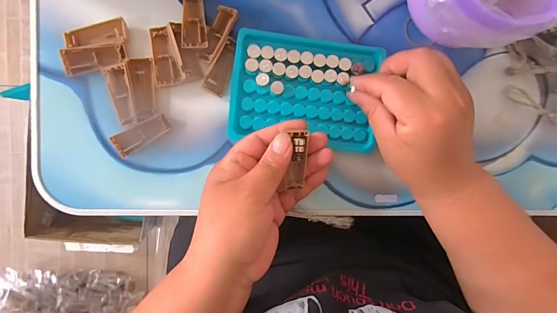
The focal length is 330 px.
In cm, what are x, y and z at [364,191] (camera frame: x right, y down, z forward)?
(8.3, 3.4, 32.1)

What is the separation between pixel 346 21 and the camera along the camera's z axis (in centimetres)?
30.9

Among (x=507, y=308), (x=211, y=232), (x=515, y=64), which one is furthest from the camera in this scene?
(x=515, y=64)

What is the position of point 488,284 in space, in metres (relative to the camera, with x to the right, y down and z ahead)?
(0.179, 0.110, 0.286)

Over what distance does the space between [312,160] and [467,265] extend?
0.556 ft

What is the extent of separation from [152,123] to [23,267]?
0.739 m

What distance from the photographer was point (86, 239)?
676 mm

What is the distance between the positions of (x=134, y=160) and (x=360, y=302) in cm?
22.9

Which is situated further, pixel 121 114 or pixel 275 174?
pixel 121 114

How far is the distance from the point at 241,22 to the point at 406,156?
0.180m

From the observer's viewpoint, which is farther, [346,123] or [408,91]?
[346,123]

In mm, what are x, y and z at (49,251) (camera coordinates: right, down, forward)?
(-546, 228, 798)

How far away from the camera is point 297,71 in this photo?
0.289 metres

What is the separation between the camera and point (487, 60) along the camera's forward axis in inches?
12.98

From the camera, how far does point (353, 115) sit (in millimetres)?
304

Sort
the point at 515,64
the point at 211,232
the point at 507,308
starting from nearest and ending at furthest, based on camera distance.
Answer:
the point at 211,232 < the point at 507,308 < the point at 515,64

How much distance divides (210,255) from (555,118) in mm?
357

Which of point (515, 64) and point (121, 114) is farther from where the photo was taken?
point (515, 64)

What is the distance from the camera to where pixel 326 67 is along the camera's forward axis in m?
0.293

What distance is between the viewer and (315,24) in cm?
30.4

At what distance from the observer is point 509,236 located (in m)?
0.271

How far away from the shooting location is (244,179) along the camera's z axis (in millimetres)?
242

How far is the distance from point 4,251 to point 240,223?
2.742ft
